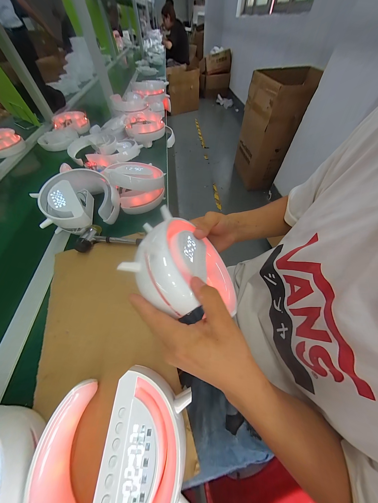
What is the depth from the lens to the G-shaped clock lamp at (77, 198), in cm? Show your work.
Edges: (29, 195), (119, 195)
Actual size across the view ≈ 21.8 cm
Size in pixels = 119 − 29 = 90 px
Focal length ≈ 160 px
Depth = focal length × actual size / size in pixels = 160 × 21.8 / 90 = 38.8 cm
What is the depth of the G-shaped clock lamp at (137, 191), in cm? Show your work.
Edges: (102, 173), (164, 173)
Actual size across the view ≈ 17.1 cm
Size in pixels = 164 − 102 = 62 px
Depth = focal length × actual size / size in pixels = 160 × 17.1 / 62 = 44.1 cm
